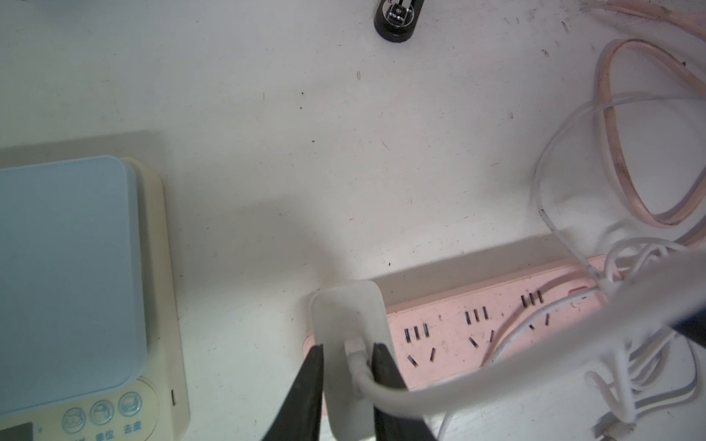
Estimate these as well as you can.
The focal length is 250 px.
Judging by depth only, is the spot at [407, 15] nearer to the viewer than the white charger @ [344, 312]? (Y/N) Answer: N
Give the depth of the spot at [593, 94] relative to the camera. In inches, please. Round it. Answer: The spot at [593, 94] sits about 9 in away.
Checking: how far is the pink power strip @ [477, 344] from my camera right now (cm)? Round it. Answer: The pink power strip @ [477, 344] sits about 16 cm away.
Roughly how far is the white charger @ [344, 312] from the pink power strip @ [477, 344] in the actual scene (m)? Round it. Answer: approx 0.11 m
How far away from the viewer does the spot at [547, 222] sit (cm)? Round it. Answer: Maybe 21 cm.
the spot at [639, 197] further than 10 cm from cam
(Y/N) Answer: Y
